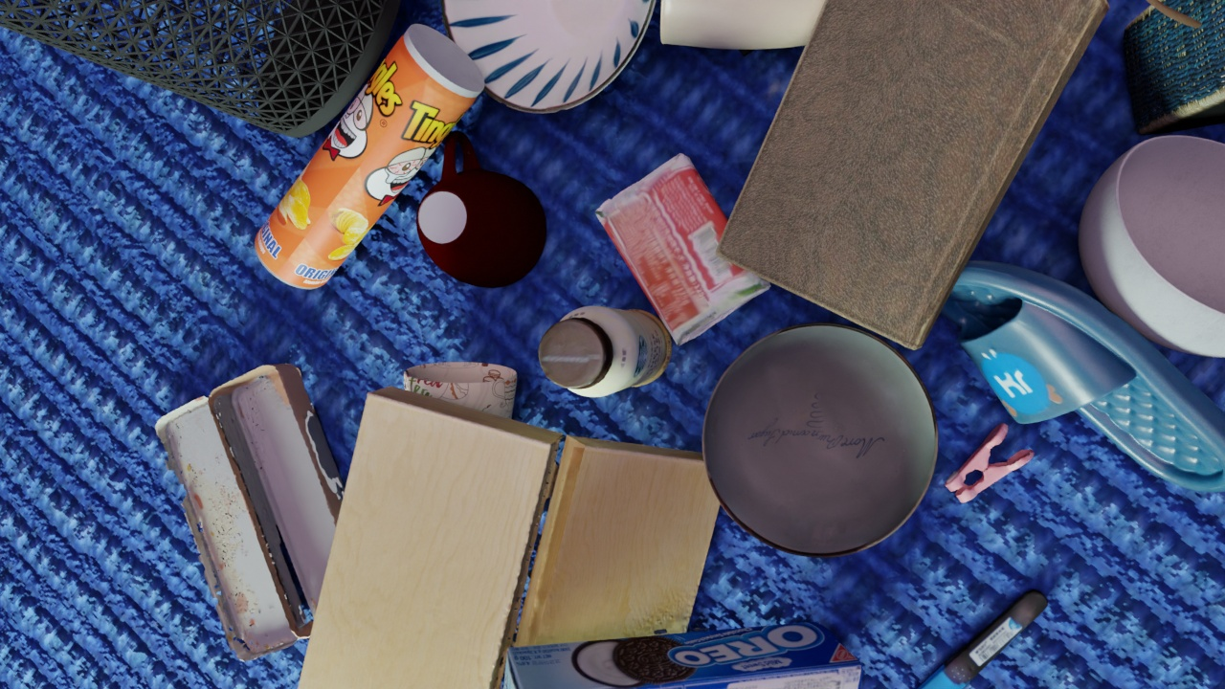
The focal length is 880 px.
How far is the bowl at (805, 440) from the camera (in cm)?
58.5
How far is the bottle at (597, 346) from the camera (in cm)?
56.6
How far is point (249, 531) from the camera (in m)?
0.691
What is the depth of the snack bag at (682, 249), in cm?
61.6
